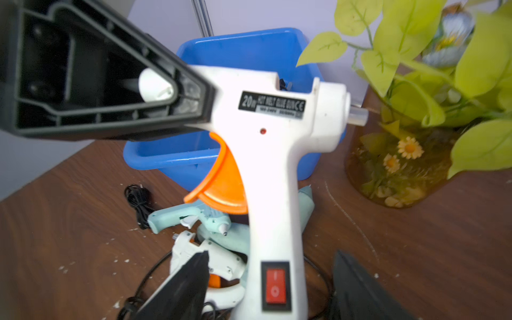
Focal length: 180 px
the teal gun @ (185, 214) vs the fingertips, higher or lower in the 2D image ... higher
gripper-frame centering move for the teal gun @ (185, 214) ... 13.5 centimeters left, 11.5 centimeters down
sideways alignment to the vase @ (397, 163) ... 16.7 centimeters right
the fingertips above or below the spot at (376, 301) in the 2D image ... above
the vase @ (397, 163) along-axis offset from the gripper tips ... 14.8 centimeters
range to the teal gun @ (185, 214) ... 29.2 centimeters
